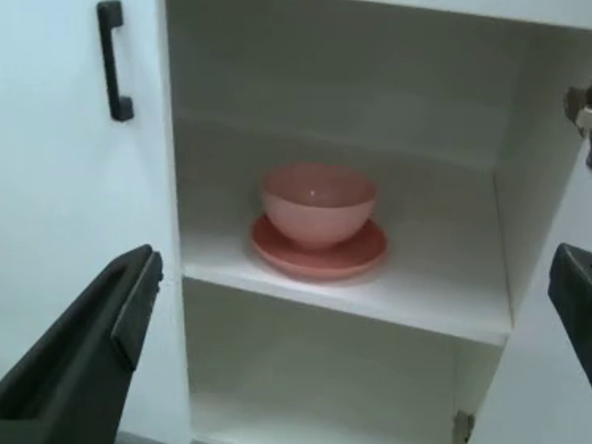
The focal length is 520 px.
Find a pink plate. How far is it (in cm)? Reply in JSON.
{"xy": [332, 264], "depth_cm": 60.3}
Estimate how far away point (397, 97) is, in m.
0.91
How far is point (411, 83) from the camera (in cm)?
88.8
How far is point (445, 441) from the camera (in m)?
0.77
